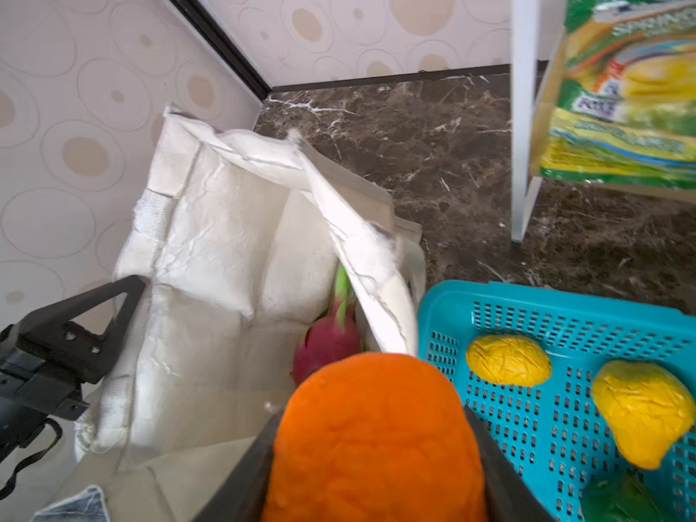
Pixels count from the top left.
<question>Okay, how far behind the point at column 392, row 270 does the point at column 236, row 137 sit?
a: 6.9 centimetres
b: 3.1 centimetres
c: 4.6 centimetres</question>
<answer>c</answer>
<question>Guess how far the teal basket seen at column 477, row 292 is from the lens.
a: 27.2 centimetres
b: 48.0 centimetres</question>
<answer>a</answer>
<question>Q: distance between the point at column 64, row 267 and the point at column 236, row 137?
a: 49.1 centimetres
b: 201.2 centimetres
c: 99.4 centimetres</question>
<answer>a</answer>
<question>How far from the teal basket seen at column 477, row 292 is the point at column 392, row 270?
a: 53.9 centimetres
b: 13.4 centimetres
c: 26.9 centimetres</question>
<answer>b</answer>
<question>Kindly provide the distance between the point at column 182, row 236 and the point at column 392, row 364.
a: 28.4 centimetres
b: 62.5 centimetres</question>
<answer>a</answer>
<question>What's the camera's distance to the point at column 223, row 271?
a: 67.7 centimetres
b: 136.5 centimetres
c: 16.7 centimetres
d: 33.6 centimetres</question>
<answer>d</answer>
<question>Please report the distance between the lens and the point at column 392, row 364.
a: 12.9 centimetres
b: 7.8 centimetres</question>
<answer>b</answer>
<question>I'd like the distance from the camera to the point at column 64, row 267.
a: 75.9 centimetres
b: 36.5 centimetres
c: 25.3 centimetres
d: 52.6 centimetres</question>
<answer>d</answer>
